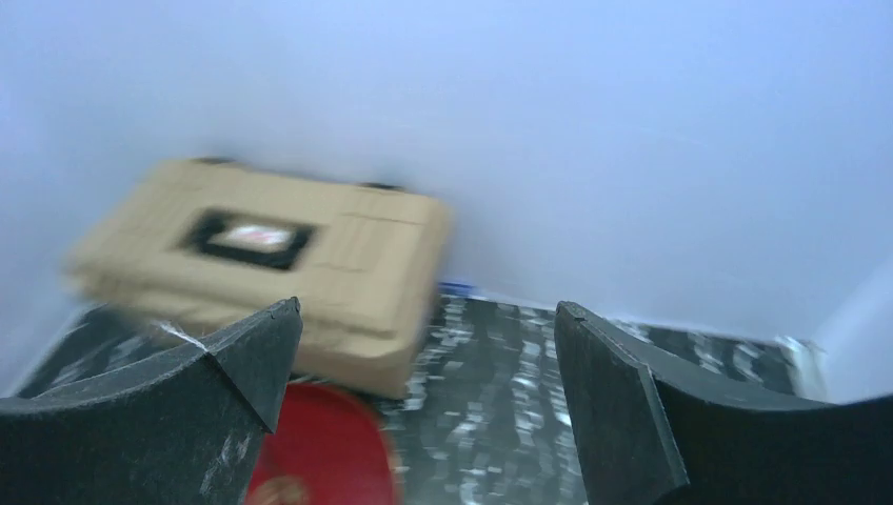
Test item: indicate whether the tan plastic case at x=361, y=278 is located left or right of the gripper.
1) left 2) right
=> 1
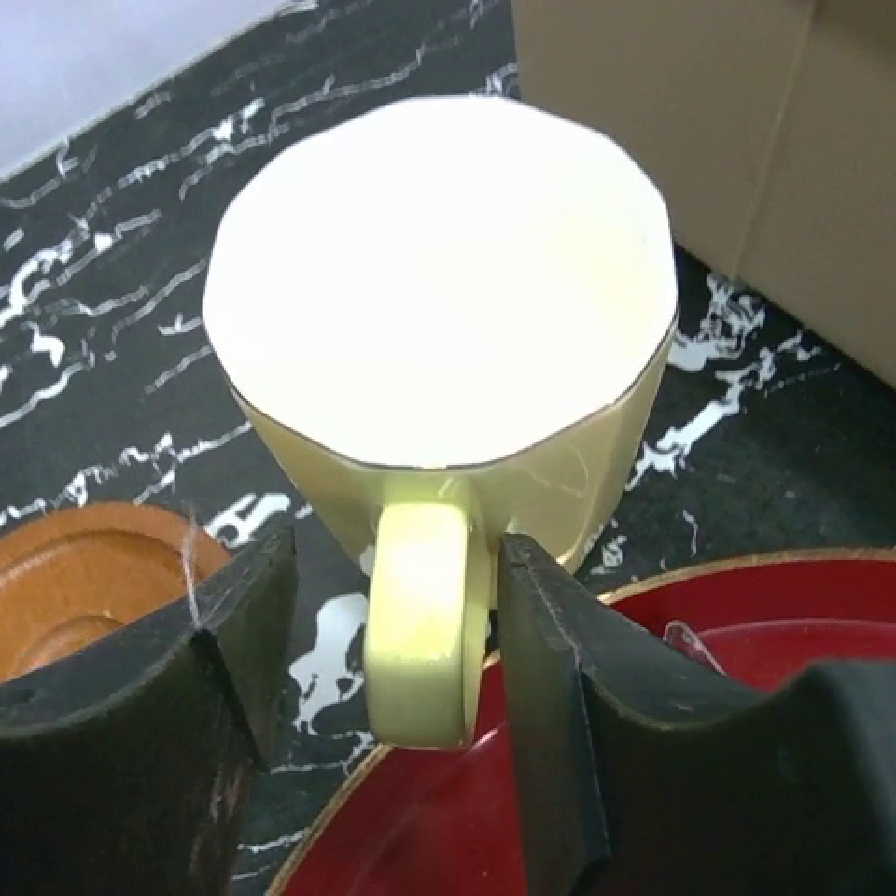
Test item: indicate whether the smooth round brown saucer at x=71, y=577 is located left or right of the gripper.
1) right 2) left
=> 2
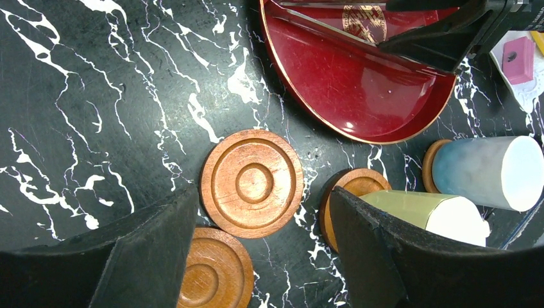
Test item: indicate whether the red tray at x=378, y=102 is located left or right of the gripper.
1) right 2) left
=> 1
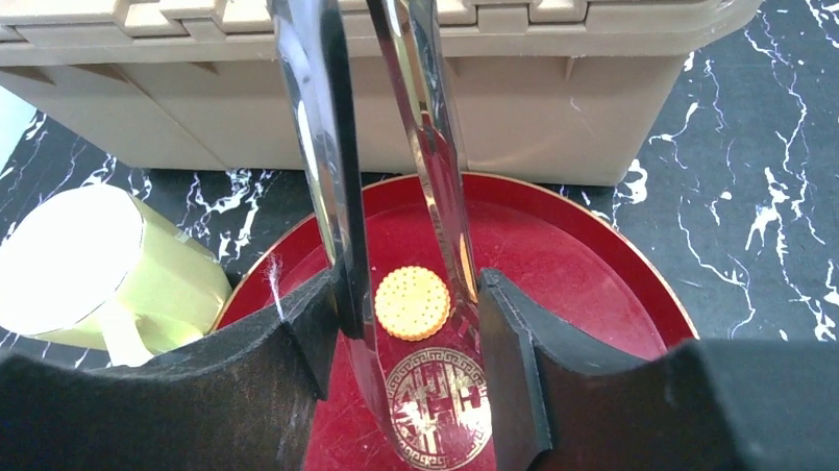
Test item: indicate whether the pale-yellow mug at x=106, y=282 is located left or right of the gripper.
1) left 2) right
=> 1
